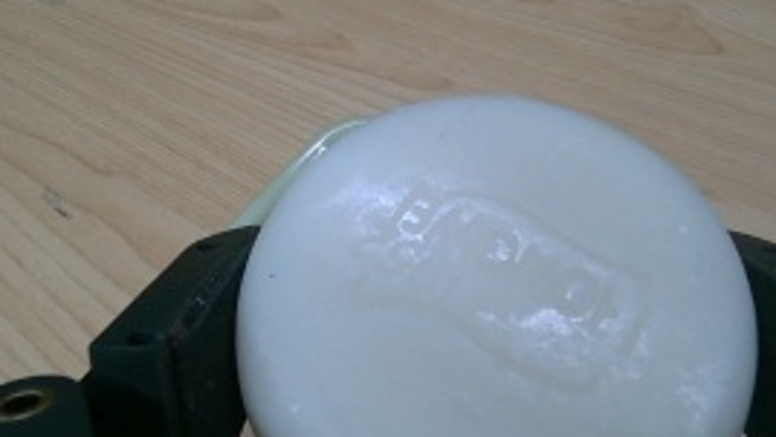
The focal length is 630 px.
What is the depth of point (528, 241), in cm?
7.6
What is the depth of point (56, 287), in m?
0.208
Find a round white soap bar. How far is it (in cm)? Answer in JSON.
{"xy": [499, 328], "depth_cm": 7.2}
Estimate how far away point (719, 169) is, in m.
0.204
